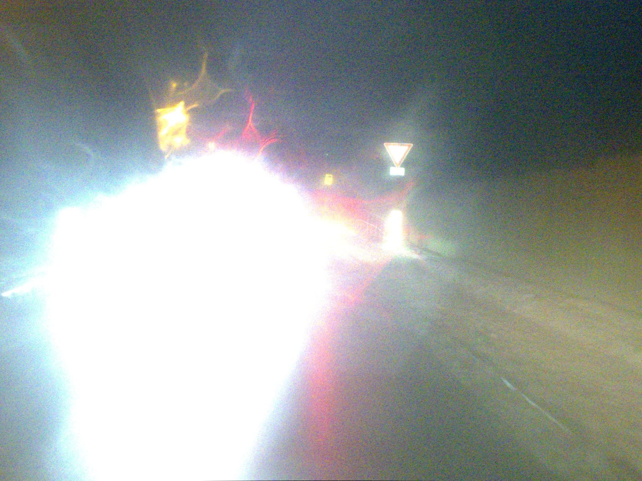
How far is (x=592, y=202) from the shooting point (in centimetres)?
2093

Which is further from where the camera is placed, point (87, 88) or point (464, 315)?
point (87, 88)

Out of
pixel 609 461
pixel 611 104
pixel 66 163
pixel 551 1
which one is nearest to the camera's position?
pixel 609 461

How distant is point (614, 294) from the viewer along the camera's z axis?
63.0 feet

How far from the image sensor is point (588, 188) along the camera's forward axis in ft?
69.4

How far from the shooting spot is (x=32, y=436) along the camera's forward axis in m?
9.22

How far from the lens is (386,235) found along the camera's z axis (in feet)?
132

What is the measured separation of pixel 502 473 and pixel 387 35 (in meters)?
32.7

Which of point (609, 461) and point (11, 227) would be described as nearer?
point (609, 461)

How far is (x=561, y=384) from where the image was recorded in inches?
454

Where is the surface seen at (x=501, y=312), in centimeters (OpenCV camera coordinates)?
(250, 99, 1904)

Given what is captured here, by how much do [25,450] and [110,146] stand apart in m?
32.1

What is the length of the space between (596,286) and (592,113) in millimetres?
17988

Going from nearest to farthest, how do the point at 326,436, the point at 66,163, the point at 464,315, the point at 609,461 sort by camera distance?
the point at 609,461, the point at 326,436, the point at 464,315, the point at 66,163

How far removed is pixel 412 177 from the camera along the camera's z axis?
40367mm

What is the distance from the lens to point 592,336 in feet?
50.7

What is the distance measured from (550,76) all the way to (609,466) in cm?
4286

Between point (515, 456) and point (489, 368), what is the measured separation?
172 inches

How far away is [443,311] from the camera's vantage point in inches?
759

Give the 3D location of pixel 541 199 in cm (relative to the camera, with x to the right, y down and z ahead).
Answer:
(405, -75, 2519)

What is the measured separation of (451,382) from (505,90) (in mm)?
42100

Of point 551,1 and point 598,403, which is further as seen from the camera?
point 551,1

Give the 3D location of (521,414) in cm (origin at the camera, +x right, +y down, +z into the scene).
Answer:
(147, 127, 1007)
